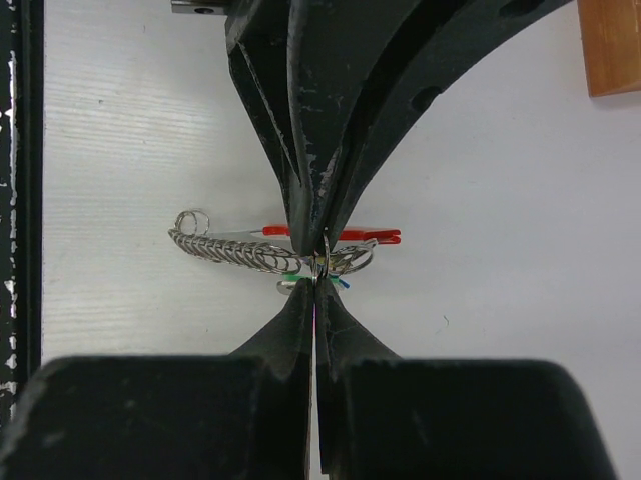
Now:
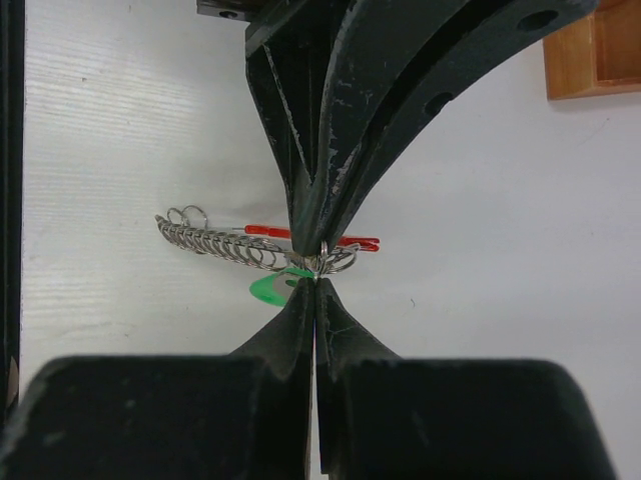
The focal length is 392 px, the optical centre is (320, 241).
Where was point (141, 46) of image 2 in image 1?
[156, 65]
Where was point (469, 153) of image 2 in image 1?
[502, 158]
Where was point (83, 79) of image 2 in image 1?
[100, 101]
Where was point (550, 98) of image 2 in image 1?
[592, 94]
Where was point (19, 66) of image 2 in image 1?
[39, 92]
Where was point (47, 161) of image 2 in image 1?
[66, 184]
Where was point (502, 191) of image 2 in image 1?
[541, 197]
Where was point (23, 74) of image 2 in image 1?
[42, 100]
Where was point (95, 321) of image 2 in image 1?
[114, 344]
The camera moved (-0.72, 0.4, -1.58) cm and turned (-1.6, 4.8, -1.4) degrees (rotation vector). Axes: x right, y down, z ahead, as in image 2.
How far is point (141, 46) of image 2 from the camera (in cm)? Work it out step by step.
Match in image 1: (156, 65)
Lens distortion: small
Corrected for the turn = (156, 65) rotated by (1.6, -4.8, 1.4) degrees = (118, 40)
Disparity in x = 118 − 141 = -23 px
Pixels from centre = 118 − 320 = -202 px
Depth = (focal length × move right − pixels from centre × move ahead) ÷ disparity = (392 × (-0.72) − (-202) × (-1.58)) ÷ (-23) = (-282.24 − 319.16) ÷ (-23) = -601.4 ÷ (-23) = 26.1 cm
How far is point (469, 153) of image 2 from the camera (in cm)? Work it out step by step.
Match in image 1: (502, 158)
Lens distortion: small
Corrected for the turn = (502, 158) rotated by (1.6, -4.8, 1.4) degrees = (466, 154)
Disparity in x = 466 − 469 = -3 px, too small to triangulate
Depth ≈ 37.4 cm
